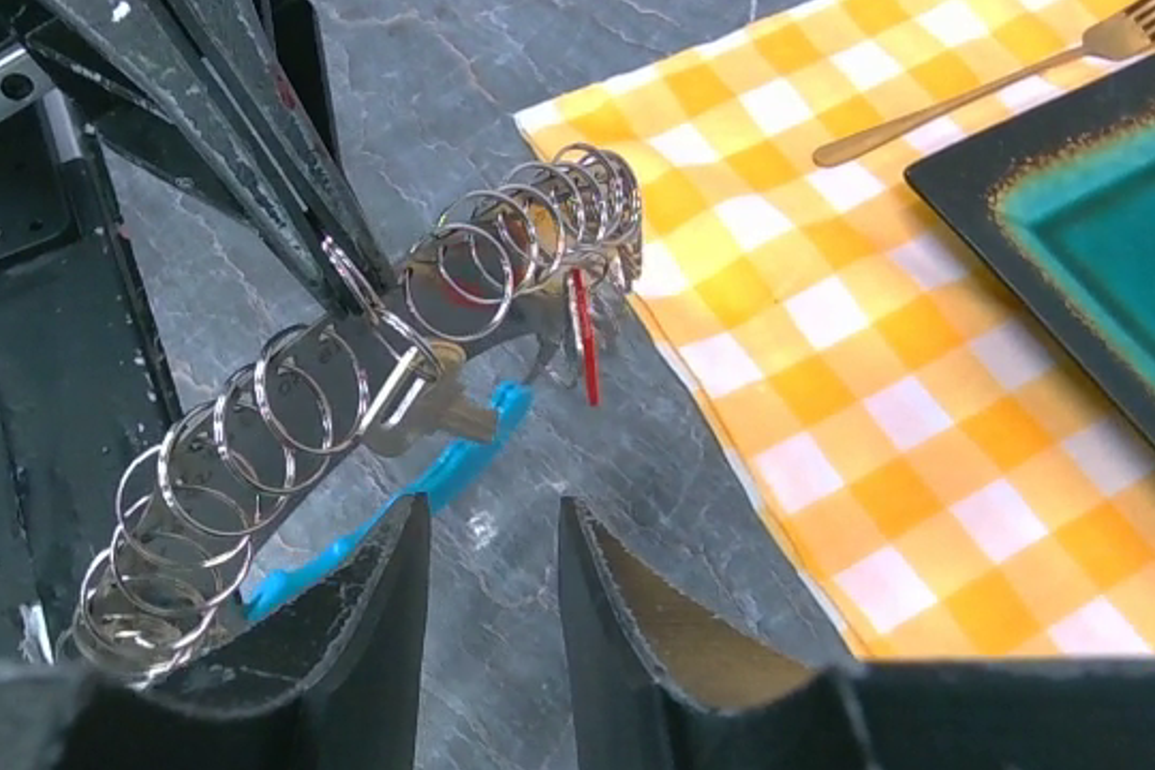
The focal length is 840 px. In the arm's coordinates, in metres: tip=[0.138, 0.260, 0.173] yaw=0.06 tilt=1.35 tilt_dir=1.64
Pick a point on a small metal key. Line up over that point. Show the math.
Small metal key: at (433, 394)
Where the gripper would land: (522, 670)
Gap right in the picture ≈ -0.011 m
Gap up in the picture ≈ 0.021 m
Picture right, in the arm's axes = (cos(yaw), sin(yaw)) = (cos(0.06), sin(0.06)) = (0.998, 0.060)
Picture up, in the arm's axes = (-sin(yaw), cos(yaw)) = (-0.060, 0.998)
Move = gap right × picture right + gap up × picture up = -0.011 × (0.998, 0.060) + 0.021 × (-0.060, 0.998) = (-0.012, 0.020) m
Target = tip + move = (0.138, 0.260) + (-0.012, 0.020) = (0.126, 0.280) m
Distance to move = √((-0.012)² + 0.020²) = 0.023 m
Lined up already (within 0.02 m)? 0.023 ≥ 0.02, so no
